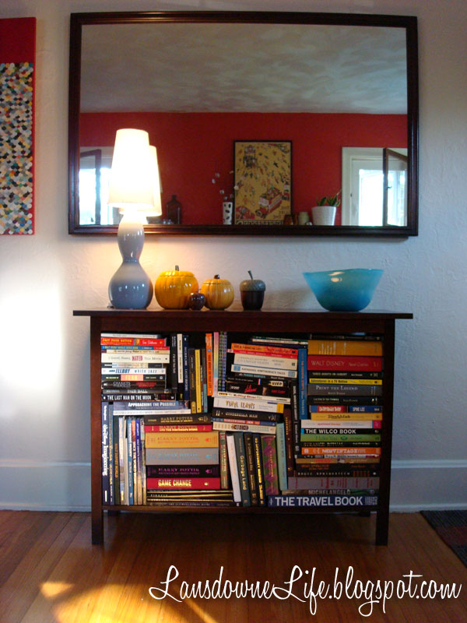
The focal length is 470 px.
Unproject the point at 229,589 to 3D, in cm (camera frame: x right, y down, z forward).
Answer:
(-1, 86, 146)

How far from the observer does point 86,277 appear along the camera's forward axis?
6.57 ft

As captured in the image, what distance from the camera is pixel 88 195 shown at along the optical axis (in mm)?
1949

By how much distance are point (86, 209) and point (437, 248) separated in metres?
1.50

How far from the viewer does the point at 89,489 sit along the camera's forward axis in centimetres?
201

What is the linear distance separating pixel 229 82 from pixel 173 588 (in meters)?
1.86

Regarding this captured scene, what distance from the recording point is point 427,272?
2.02 metres

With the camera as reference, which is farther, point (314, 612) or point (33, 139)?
point (33, 139)

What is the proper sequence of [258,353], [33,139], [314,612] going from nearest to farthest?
[314,612], [258,353], [33,139]

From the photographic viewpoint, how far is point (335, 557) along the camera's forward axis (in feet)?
5.33

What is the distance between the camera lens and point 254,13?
1.89 meters

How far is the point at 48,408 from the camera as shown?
203 cm

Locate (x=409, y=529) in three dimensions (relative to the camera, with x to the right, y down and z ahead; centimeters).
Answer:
(69, 86, 185)

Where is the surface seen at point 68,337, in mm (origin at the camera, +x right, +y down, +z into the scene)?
(-712, 112, 2014)

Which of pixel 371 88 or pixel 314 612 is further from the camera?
pixel 371 88

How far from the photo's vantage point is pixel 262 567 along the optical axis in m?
1.56

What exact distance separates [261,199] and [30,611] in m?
1.62

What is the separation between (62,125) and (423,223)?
158 cm

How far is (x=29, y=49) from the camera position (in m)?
1.93

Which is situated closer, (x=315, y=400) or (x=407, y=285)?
(x=315, y=400)

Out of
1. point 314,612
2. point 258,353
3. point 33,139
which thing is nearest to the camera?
point 314,612

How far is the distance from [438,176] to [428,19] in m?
0.64

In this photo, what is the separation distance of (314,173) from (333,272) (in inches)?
19.7
